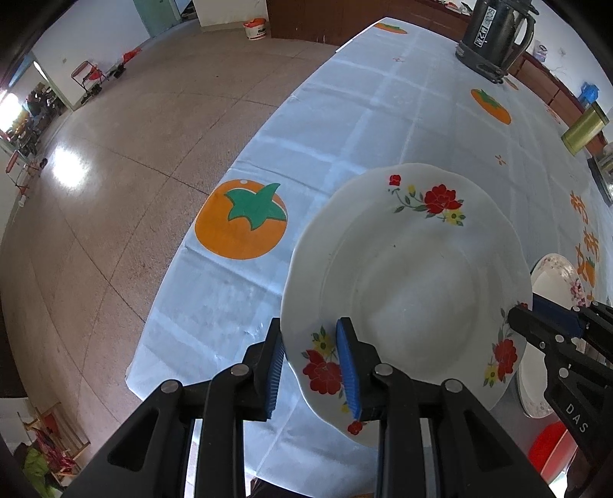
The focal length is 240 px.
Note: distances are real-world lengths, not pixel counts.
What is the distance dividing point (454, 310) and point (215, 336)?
0.605 ft

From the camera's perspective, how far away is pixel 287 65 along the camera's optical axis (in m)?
1.46

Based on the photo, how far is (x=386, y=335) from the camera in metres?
0.13

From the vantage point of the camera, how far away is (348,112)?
23.2cm

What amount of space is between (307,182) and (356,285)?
0.392 feet

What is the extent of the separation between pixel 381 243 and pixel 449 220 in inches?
2.03

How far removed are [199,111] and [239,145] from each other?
0.61 meters

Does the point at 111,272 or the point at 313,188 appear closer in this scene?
the point at 313,188

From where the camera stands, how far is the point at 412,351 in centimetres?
13.3

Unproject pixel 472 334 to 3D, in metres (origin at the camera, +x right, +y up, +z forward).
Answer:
(0.117, -0.051, 0.133)

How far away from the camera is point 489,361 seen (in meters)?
0.12

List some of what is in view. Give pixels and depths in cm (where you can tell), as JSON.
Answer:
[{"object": "electric kettle", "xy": [498, 34]}, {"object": "white red-flowered plate", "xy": [405, 283], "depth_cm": 13.8}, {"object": "tabletop", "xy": [364, 126], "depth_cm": 22.6}]

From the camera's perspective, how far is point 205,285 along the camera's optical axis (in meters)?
0.19

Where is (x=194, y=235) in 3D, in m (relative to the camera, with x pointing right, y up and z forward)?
(-0.107, 0.027, 0.201)

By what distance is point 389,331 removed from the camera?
135mm

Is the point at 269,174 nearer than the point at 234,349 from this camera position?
No

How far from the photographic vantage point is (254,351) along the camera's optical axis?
0.09 meters

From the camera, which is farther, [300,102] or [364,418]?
[300,102]
